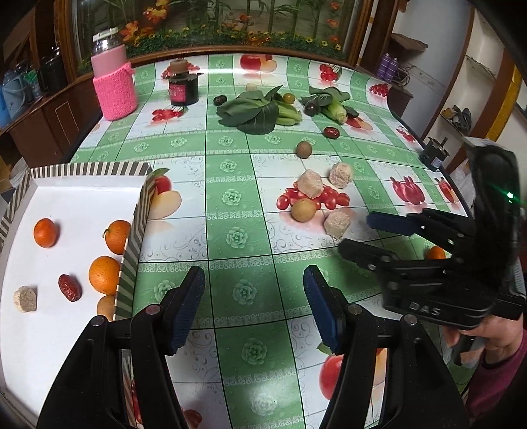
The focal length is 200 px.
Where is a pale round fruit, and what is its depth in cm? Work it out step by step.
Location: (304, 209)
Opposite edges: (292, 216), (315, 204)
Span in pixels = √((315 − 292)² + (216 − 204)²) = 26 px
Physical span ≈ 2.6 cm
Depth = focal length × physical span ÷ span in pixels = 200 × 2.6 ÷ 26 = 20.0 cm
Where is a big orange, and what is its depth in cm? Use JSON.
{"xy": [103, 274], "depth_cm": 12.1}
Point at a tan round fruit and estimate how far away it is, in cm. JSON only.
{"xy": [107, 303], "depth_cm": 11.5}
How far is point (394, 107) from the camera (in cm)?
115.6
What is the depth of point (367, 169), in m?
0.28
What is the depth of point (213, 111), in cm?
32.1
